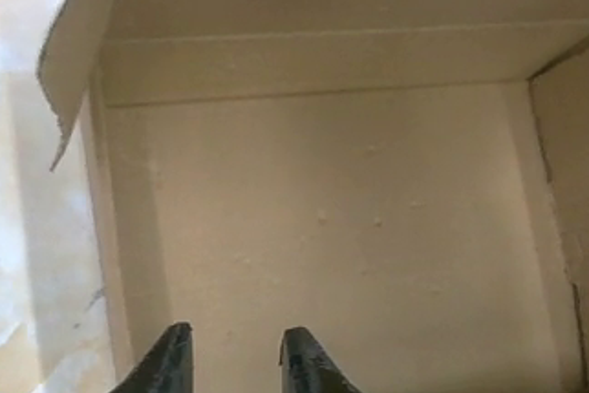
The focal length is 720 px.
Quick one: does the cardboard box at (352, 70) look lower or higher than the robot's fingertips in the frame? higher
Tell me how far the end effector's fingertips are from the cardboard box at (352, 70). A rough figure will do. 225 millimeters
